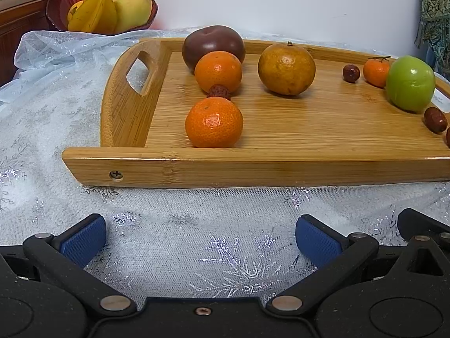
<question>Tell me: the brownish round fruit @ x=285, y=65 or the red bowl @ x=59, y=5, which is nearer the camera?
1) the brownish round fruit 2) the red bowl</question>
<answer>1</answer>
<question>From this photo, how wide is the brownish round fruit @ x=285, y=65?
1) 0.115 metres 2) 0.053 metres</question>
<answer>2</answer>
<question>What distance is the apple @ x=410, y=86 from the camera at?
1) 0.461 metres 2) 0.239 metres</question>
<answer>2</answer>
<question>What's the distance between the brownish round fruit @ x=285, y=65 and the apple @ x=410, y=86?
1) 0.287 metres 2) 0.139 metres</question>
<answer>2</answer>
